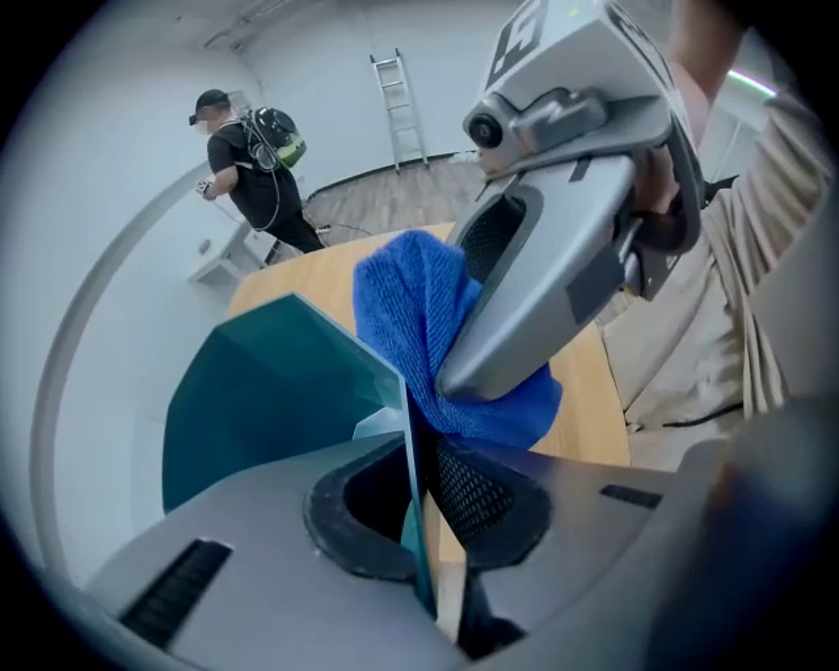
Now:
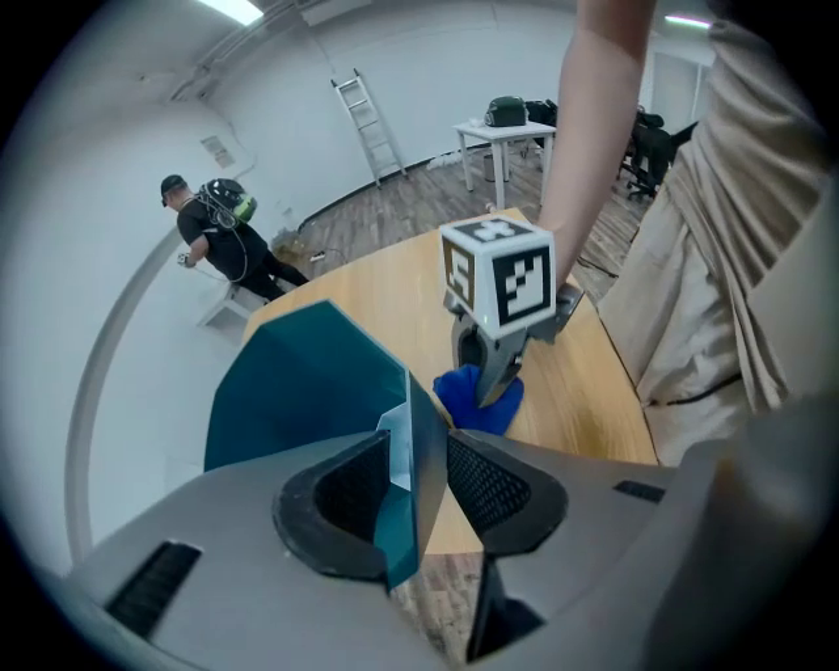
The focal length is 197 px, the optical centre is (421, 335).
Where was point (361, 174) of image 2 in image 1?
[381, 156]
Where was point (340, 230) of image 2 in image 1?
[350, 206]
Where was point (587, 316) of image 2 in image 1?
[591, 337]
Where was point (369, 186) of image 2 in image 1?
[387, 168]
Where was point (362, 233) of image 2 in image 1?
[372, 214]
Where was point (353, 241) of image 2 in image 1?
[361, 220]
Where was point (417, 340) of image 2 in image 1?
hidden
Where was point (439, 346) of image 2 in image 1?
hidden
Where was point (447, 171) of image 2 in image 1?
[469, 168]
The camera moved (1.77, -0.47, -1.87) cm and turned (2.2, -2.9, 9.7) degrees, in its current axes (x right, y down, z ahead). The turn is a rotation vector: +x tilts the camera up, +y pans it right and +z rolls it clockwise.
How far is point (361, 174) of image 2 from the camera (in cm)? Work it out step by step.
In image 1: (381, 156)
Lens distortion: too large to triangulate
Depth ≈ 289.6 cm
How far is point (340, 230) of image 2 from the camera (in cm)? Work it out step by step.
In image 1: (350, 206)
Lens distortion: too large to triangulate
Depth ≈ 262.6 cm
